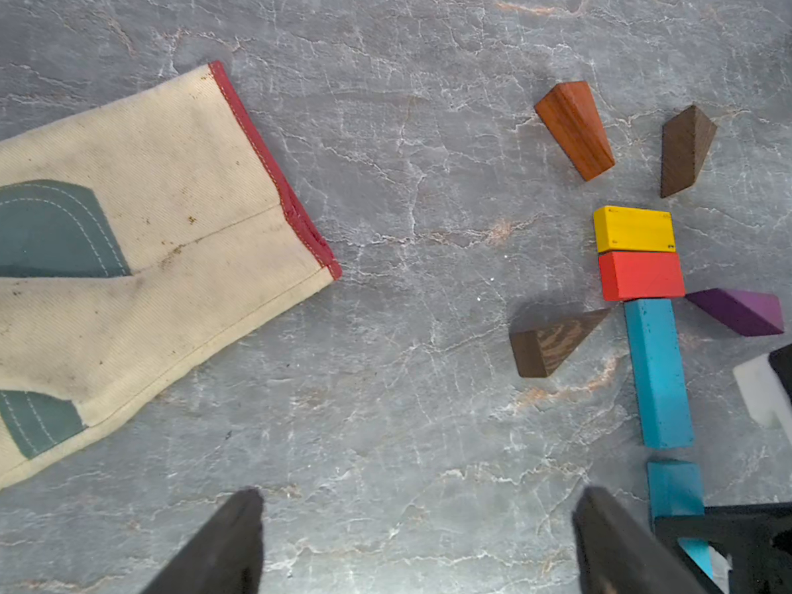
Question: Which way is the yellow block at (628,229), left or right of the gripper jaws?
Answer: right

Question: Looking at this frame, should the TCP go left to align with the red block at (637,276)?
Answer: no

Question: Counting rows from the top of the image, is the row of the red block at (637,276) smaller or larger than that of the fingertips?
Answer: smaller

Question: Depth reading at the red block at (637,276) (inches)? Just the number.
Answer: 12.0

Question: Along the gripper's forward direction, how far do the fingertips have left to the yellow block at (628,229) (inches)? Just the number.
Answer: 8.9

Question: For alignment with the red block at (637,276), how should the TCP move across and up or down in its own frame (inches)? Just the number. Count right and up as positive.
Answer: 6.1, -2.3

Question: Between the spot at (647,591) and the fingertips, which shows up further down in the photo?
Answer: the spot at (647,591)

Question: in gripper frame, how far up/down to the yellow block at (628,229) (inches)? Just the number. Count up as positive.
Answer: -1.4

